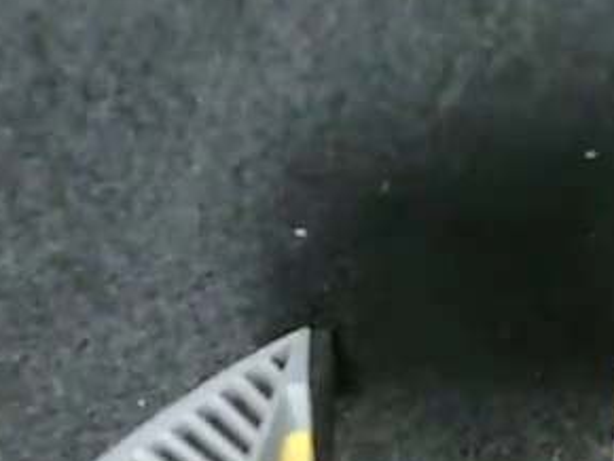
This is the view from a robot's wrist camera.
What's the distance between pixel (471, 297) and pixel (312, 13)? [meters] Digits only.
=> 0.037
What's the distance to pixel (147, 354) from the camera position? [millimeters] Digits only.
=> 113
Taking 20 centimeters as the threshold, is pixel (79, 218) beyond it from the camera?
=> No
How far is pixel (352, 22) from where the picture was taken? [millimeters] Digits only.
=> 92
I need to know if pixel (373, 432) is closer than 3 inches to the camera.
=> No
